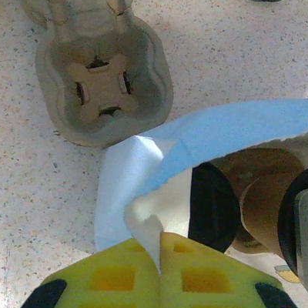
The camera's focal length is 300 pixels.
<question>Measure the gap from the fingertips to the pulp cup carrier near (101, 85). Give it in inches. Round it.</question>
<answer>The pulp cup carrier near (101, 85) is 8 inches away.</answer>
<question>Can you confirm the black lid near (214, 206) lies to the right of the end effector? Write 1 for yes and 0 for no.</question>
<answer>1</answer>
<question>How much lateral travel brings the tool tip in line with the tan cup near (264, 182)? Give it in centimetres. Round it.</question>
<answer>Looks like 9 centimetres to the right.</answer>
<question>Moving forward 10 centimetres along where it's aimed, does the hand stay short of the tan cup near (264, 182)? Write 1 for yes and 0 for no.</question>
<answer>1</answer>
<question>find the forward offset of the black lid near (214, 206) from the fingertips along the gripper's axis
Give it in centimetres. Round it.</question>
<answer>Still 11 centimetres.</answer>
